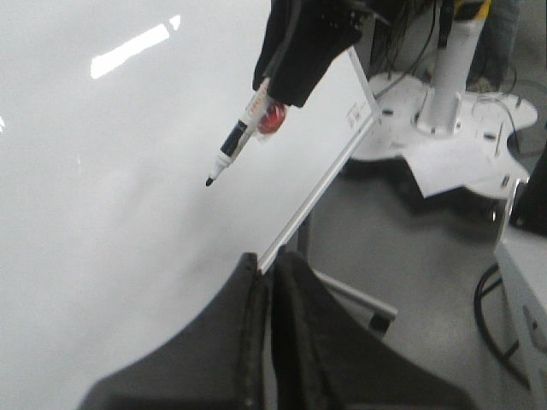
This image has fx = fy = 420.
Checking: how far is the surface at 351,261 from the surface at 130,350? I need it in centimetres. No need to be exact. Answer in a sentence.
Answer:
The distance separating the surface at 351,261 and the surface at 130,350 is roughly 118 centimeters.
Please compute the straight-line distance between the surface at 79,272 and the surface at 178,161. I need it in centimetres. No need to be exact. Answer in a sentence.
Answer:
Between the surface at 79,272 and the surface at 178,161, the distance is 15 centimeters.
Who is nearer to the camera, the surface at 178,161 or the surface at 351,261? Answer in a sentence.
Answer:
Comparing the surface at 178,161 with the surface at 351,261, the nearer to the camera is the surface at 178,161.
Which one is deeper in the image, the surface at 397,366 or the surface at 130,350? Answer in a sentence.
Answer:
Between the surface at 130,350 and the surface at 397,366, the one lying at greater depth is the surface at 130,350.
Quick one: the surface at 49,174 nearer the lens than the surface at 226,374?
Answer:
no
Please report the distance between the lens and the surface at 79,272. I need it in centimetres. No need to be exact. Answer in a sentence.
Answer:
From the viewpoint of this photo, the surface at 79,272 is 37 centimeters away.
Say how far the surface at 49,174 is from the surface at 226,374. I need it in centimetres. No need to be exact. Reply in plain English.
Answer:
Straight-line distance, the surface at 49,174 to the surface at 226,374: 35 centimeters.
